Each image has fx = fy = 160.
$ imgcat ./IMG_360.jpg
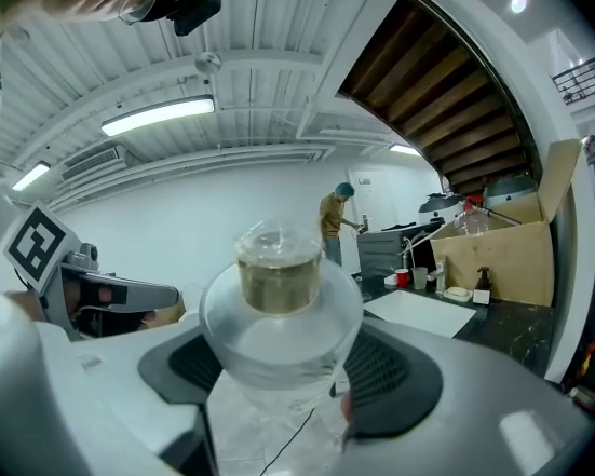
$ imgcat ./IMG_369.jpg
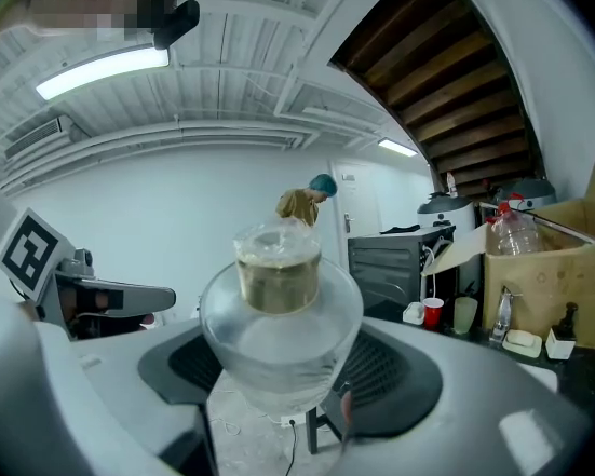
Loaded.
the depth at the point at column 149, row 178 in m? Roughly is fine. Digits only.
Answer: 1.5
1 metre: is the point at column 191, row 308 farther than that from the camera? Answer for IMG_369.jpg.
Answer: yep
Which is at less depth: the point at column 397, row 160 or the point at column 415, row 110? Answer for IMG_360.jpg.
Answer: point at column 415, row 110
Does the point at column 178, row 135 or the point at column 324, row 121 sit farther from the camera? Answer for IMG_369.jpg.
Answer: point at column 324, row 121
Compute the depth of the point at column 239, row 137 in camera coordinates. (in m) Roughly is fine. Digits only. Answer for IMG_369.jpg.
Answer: 1.9
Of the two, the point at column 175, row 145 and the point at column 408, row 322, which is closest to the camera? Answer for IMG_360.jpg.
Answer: point at column 408, row 322
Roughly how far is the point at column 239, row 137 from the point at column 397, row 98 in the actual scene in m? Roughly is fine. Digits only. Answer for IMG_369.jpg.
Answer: 1.9
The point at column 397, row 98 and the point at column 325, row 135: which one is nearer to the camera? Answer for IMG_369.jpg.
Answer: point at column 397, row 98
